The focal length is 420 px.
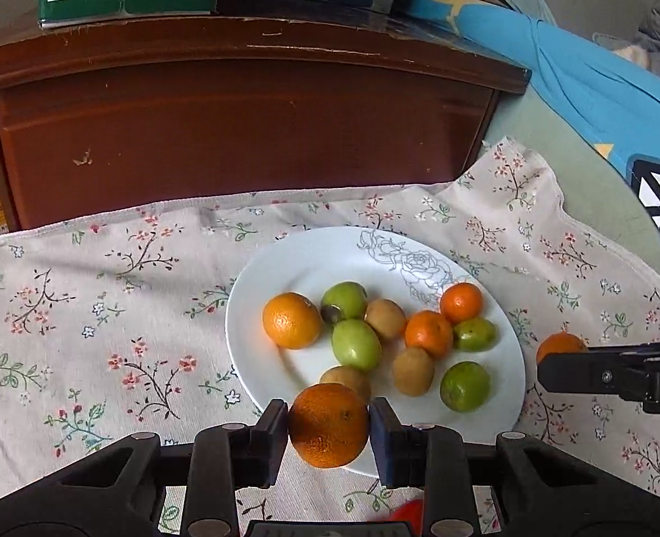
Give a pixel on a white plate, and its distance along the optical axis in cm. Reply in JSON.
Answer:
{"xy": [274, 270], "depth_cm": 28.7}

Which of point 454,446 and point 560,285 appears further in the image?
point 560,285

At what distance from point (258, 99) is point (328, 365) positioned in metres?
0.20

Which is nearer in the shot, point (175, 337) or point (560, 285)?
point (175, 337)

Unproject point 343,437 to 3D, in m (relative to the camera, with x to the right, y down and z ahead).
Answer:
(0.004, 0.056, 0.129)

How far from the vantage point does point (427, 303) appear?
0.30 m

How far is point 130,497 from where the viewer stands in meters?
0.06

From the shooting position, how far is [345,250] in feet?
1.05

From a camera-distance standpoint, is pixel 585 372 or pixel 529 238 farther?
pixel 529 238

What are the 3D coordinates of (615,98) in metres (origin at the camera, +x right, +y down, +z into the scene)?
(0.248, -0.157, 0.279)

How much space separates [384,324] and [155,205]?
0.648 feet

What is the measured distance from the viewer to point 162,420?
0.20 meters

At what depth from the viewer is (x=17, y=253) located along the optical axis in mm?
255

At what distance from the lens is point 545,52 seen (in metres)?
0.33

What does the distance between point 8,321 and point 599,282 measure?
18.77 inches

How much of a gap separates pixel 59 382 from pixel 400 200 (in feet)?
1.10

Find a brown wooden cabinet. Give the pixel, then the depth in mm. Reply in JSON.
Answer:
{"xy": [242, 136], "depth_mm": 302}

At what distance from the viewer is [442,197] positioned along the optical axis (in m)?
0.43

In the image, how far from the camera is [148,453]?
0.08 m
